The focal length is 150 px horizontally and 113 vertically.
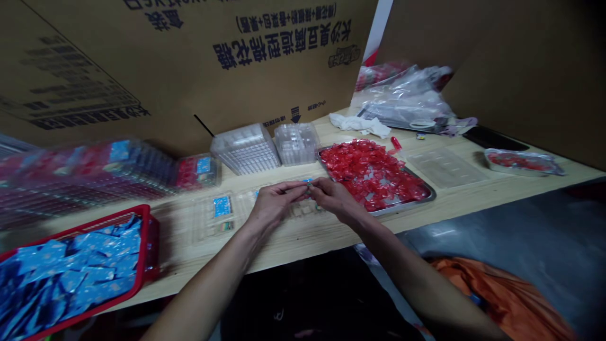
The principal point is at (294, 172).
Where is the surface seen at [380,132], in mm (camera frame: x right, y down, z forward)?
(303, -186, 528)

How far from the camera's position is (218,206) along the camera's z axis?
0.39m

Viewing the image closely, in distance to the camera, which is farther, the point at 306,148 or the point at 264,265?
the point at 306,148

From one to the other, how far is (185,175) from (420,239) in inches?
50.72

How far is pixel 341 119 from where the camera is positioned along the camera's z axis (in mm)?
587

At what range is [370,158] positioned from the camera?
0.45 metres

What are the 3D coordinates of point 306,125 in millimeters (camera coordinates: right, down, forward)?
(40, -199, 483)

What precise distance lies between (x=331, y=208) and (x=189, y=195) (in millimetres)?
418

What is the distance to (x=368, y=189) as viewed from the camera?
1.285 ft

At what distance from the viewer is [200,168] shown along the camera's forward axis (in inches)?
17.93

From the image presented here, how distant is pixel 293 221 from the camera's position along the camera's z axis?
35.3 cm

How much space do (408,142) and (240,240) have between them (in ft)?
1.98

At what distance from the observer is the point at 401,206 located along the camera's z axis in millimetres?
349

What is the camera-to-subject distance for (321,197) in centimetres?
26.5

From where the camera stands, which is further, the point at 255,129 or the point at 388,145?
the point at 388,145

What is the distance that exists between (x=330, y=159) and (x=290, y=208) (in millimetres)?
218

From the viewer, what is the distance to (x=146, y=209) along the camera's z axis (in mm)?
349

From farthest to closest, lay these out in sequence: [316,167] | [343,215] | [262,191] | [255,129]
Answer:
1. [316,167]
2. [255,129]
3. [262,191]
4. [343,215]

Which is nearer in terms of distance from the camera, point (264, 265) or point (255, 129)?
point (264, 265)

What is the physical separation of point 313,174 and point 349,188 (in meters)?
0.12

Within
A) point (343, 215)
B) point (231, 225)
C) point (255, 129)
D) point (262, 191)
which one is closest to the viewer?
point (343, 215)

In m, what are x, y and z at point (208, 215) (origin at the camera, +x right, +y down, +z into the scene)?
(-0.220, 0.147, 0.388)

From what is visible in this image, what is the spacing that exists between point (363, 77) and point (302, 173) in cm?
79.8
